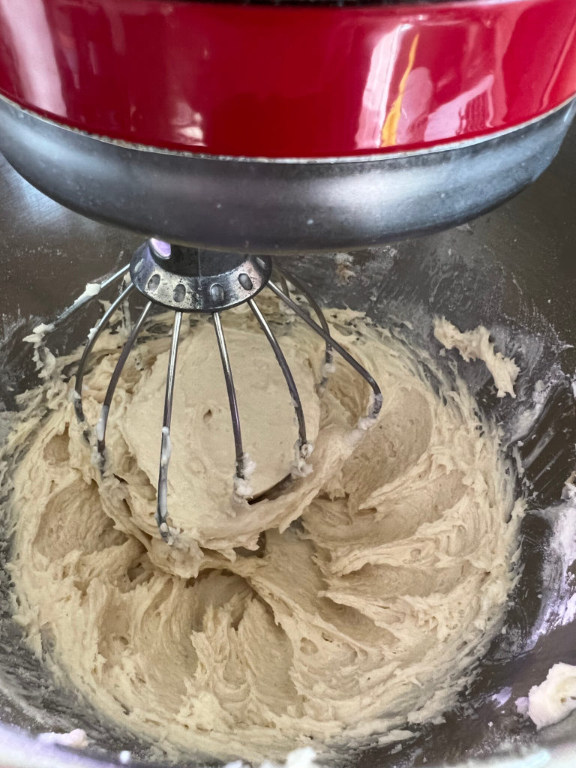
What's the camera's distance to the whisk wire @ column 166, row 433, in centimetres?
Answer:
24.8 centimetres
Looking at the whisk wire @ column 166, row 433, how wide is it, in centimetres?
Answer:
0.2 centimetres
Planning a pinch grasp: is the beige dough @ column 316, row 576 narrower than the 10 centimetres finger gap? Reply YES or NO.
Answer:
NO
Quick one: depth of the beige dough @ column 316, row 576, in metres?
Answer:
0.311 metres
